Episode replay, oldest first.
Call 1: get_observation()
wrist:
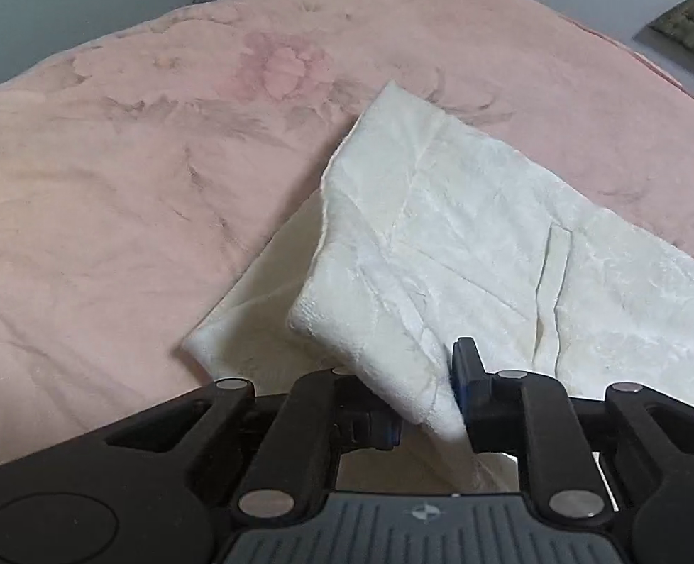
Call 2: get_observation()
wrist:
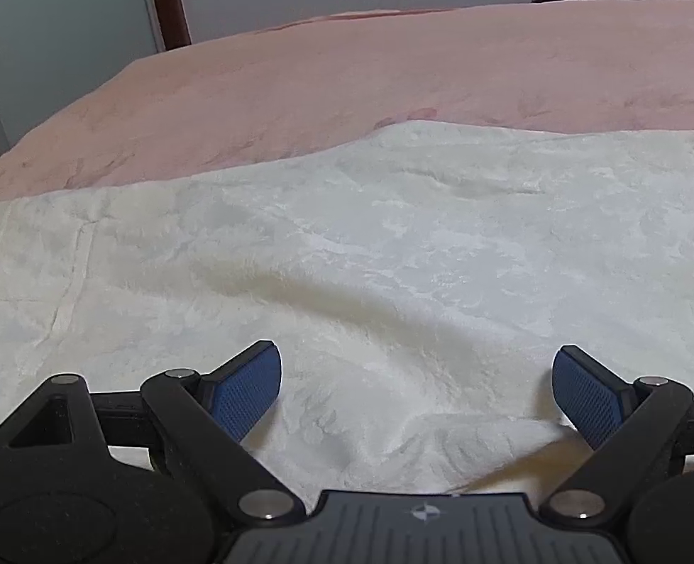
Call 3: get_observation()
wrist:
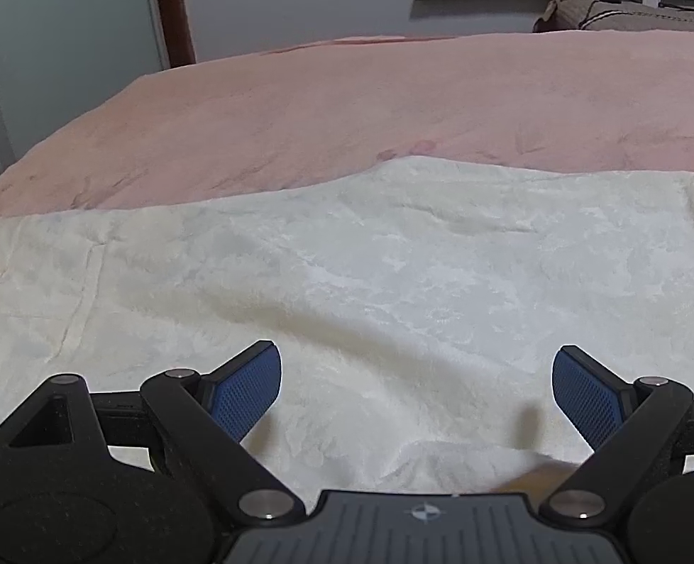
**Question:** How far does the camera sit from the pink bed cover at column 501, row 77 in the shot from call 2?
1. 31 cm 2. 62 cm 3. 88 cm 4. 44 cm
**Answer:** 4

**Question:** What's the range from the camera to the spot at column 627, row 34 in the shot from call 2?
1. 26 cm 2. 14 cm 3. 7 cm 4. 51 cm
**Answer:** 4

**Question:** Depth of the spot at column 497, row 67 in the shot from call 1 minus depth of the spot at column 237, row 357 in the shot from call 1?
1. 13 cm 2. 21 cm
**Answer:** 2

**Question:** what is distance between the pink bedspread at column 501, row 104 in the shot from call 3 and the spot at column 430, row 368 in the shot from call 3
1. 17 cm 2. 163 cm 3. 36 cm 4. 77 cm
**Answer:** 3

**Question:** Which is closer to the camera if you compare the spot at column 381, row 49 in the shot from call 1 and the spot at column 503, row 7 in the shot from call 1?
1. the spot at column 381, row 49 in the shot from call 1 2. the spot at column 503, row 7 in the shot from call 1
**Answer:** 1

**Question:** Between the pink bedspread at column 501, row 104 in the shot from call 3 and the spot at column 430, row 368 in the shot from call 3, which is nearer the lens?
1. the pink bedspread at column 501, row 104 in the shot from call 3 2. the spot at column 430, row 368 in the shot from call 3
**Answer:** 2

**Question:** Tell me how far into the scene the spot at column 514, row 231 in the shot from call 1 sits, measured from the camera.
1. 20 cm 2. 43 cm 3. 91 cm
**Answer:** 1

